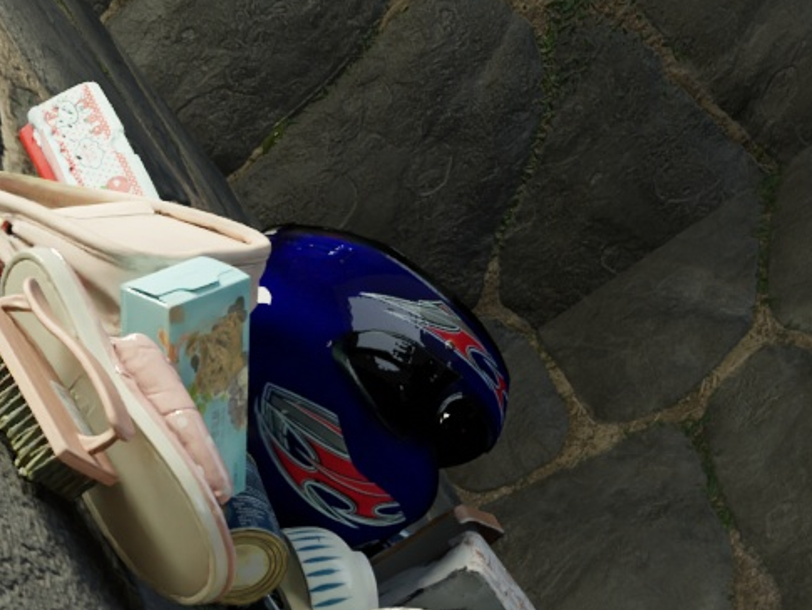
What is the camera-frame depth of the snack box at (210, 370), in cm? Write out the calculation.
Edges: (237, 268), (237, 492)
Physical size across the line of sight ~ 15.4 cm
Size in the image = 492 - 268 = 224 px
Focal length ~ 1540 px
Distance from the camera = focal length * physical size / size in the image = 1540 * 15.4 / 224 = 105.9 cm
